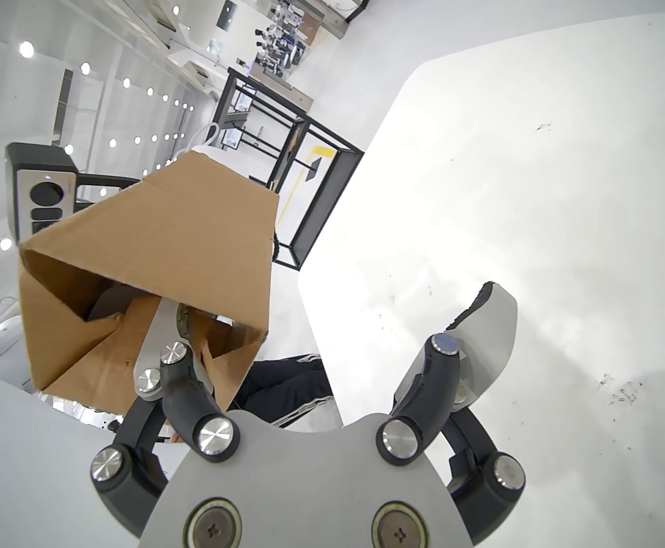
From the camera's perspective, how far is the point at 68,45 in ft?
10.649

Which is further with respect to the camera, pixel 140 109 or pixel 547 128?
pixel 140 109

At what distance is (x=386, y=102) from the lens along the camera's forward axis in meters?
1.936

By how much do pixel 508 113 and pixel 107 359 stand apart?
451 mm

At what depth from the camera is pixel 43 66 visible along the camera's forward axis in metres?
3.058

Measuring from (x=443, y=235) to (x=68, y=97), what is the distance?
5.757m

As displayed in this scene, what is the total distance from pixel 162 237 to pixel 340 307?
1.398 ft

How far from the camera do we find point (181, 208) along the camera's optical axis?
136 millimetres

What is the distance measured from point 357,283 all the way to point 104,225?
41.8 centimetres

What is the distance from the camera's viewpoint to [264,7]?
13.484 feet

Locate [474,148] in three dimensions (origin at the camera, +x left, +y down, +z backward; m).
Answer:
(-0.226, -0.169, -0.317)

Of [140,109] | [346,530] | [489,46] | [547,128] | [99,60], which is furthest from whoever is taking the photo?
[140,109]

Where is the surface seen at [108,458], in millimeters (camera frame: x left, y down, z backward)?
(56, 52, -69)

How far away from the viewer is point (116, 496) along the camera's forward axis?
6.1 cm

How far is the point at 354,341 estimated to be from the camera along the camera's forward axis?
435 millimetres

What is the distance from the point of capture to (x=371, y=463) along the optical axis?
0.181 ft

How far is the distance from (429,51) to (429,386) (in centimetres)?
240.3

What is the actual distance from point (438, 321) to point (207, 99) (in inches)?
275.75

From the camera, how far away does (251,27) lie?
4.391 meters

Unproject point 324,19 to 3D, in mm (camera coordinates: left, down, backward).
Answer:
(-251, -3542, -3228)

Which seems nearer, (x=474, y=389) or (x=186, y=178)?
(x=474, y=389)

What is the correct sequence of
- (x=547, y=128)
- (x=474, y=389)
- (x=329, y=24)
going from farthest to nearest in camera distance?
(x=329, y=24) → (x=547, y=128) → (x=474, y=389)

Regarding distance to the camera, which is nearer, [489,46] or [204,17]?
[489,46]
